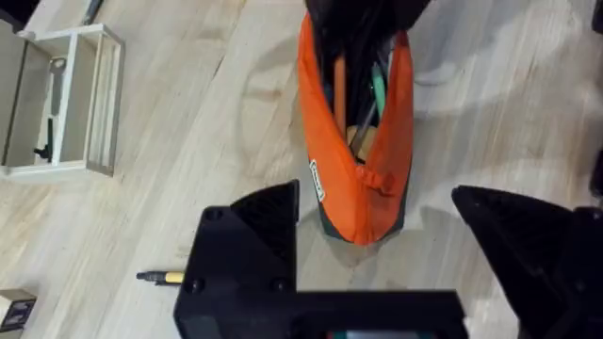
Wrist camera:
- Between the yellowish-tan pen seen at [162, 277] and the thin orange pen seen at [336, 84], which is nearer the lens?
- The thin orange pen, I think.
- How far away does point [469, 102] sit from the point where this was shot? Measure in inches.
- I'd say 14.2in.
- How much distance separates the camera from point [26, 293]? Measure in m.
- It's 0.388m away.
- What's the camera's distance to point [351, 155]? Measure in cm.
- 26.6cm or so.
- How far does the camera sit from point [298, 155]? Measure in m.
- About 0.376m from the camera.
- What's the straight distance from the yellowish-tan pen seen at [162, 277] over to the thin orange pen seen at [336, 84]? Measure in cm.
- Around 26.3cm.
